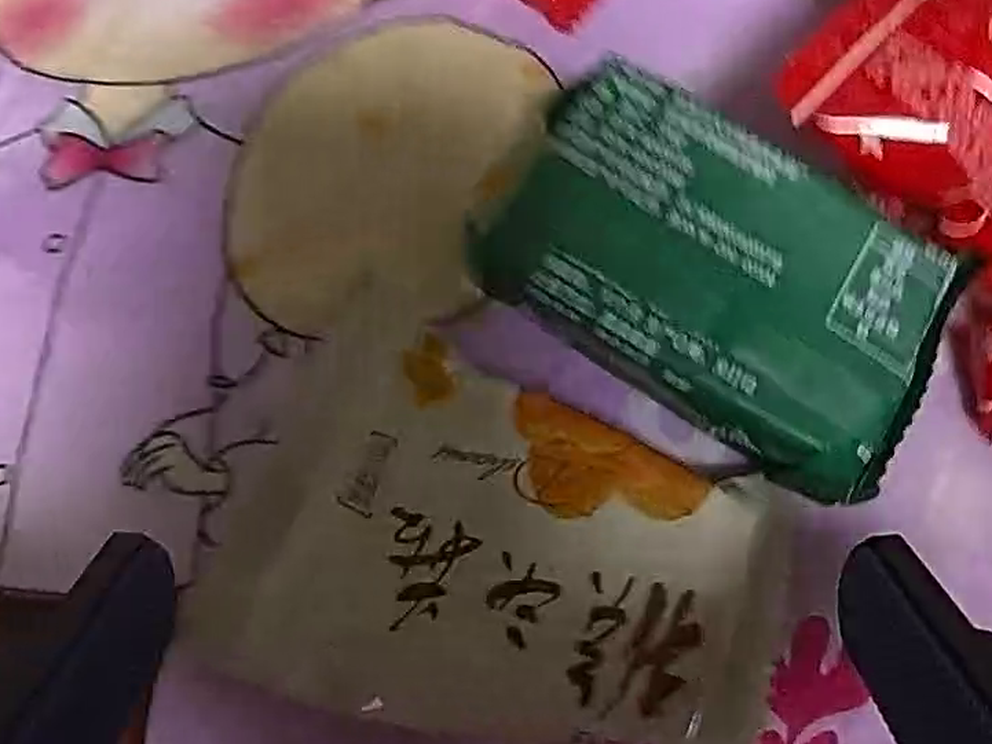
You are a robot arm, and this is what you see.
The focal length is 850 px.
<question>If a line-scan sensor read this frame column by column starting from the right edge, which would it capture first, the small red foil candy packet at pixel (959, 85) or the green packet at pixel (669, 241)?</question>
<answer>the small red foil candy packet</answer>
<question>Which image direction, right or left, takes a centred tool away from the small red foil candy packet at pixel (959, 85)?</question>
<answer>left</answer>
